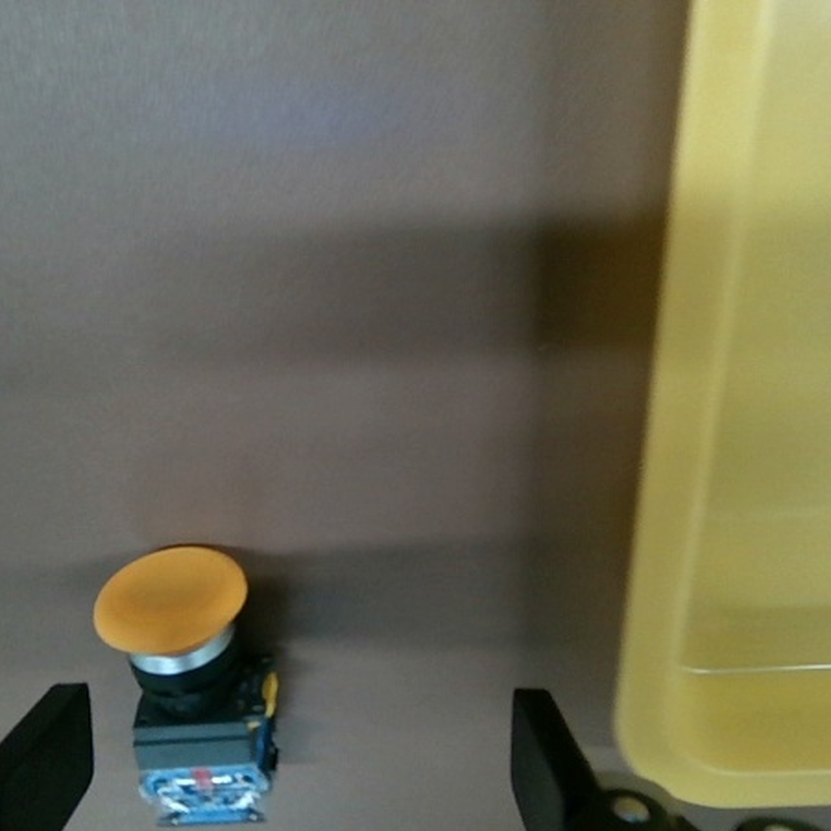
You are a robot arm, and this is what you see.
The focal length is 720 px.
Measure the width of the yellow button from the image. Answer in cm.
3.7 centimeters
What distance is the yellow button from the camera at in cm?
17.5 centimeters
At what distance from the camera does the yellow tray appear in cm?
20.8 centimeters
